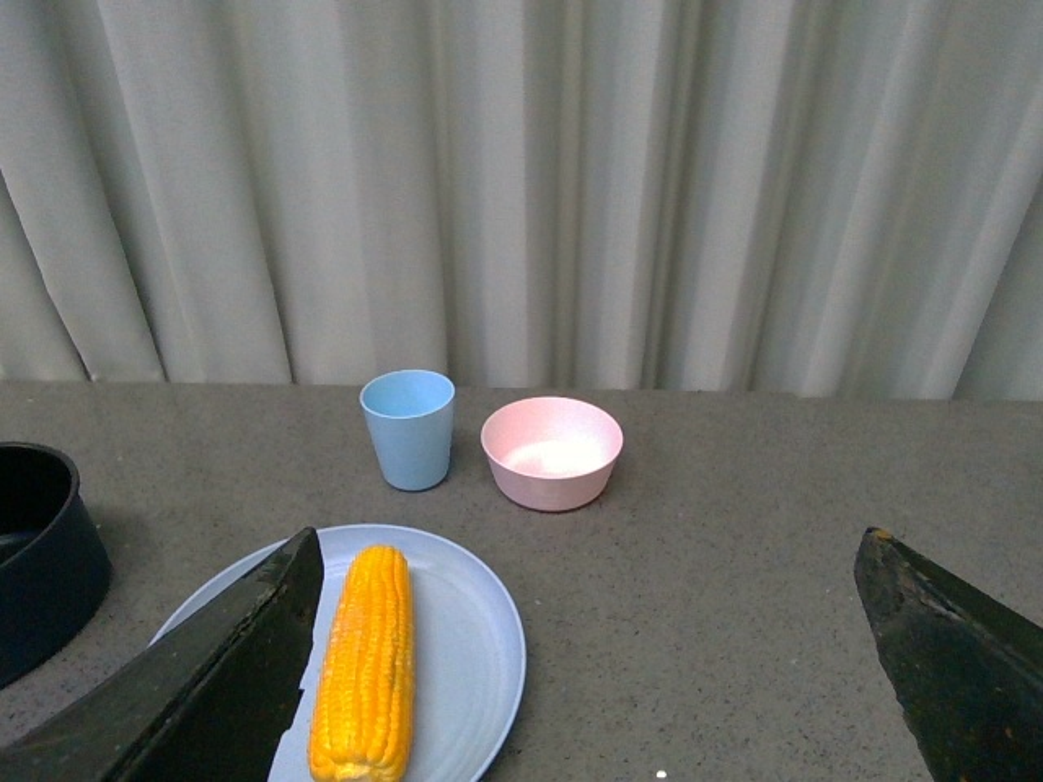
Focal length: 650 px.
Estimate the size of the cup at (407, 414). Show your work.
Real size: about 10.4 cm
Opposite edges: (407, 370), (407, 489)
Apparent size = 489 - 370 = 119 px
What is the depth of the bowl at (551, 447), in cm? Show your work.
Real size: about 11.3 cm
Opposite edges: (486, 453), (618, 453)
Apparent size = 618 - 486 = 132 px
Depth = focal length * real size / apparent size = 650 * 11.3 / 132 = 55.6 cm
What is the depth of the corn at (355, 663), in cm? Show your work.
Real size: about 4.9 cm
Opposite edges: (324, 662), (413, 666)
Apparent size = sqrt((413 - 324)^2 + (666 - 662)^2) = 89 px
Depth = focal length * real size / apparent size = 650 * 4.9 / 89 = 35.8 cm
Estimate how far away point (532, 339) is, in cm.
69.6
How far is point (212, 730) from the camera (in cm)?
7.1
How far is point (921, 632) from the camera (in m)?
0.085
